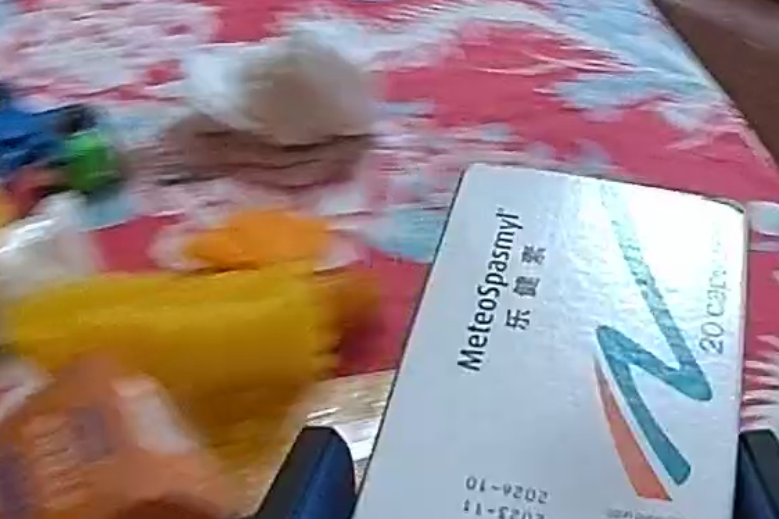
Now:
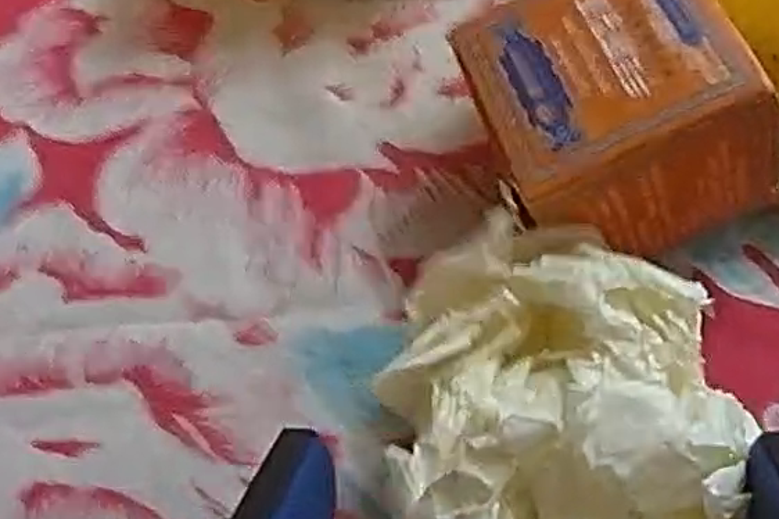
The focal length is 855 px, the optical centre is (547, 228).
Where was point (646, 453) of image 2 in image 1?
out of view
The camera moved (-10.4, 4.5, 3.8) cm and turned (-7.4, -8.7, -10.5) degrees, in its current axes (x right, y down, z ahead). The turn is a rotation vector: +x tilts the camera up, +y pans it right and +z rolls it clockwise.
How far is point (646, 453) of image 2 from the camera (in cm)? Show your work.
Match in image 1: out of view, so can't triangulate
Depth by eye ≈ 11.2 cm
